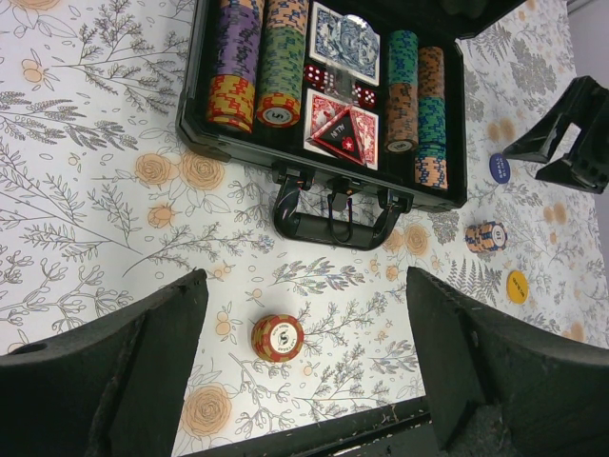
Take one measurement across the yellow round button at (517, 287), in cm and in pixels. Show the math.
Real size ≈ 4.8 cm
Endpoints: (517, 270), (517, 304)
Size in the image = 304 - 270 = 34 px
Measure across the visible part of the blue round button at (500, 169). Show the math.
Real size ≈ 4.7 cm
Endpoints: (495, 153), (505, 183)
Size in the image = √((505 - 495)² + (183 - 153)²) = 32 px
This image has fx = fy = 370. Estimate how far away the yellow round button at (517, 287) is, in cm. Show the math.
Distance from the camera = focal length × real size / size in the image = 370 × 4.8 / 34 = 52.2 cm
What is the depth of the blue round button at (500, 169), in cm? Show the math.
Distance from the camera = focal length × real size / size in the image = 370 × 4.7 / 32 = 54.3 cm
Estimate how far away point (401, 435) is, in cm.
39.5
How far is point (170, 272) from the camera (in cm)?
30.2
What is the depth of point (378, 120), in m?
0.409
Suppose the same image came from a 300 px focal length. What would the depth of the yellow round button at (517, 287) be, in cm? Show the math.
Distance from the camera = focal length × real size / size in the image = 300 × 4.8 / 34 = 42.4 cm
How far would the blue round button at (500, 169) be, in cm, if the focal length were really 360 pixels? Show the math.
Distance from the camera = focal length × real size / size in the image = 360 × 4.7 / 32 = 52.9 cm
